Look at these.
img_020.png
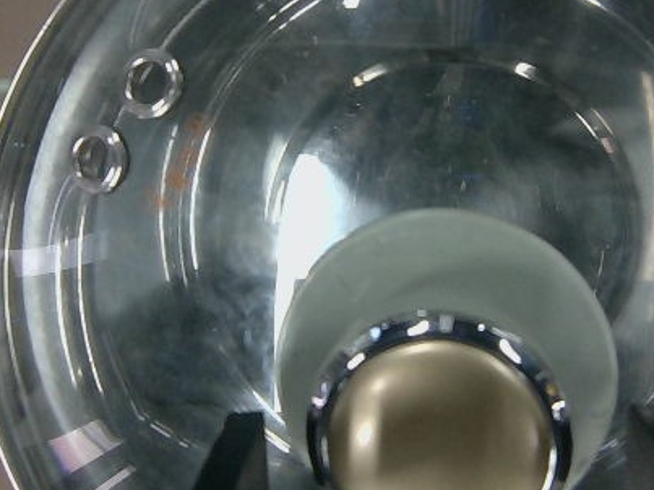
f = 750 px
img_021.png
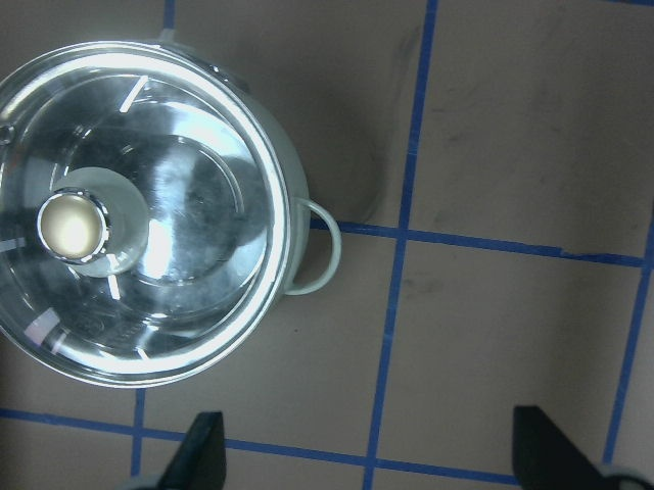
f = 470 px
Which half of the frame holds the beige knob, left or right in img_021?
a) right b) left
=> b
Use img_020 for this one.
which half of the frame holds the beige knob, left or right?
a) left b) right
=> b
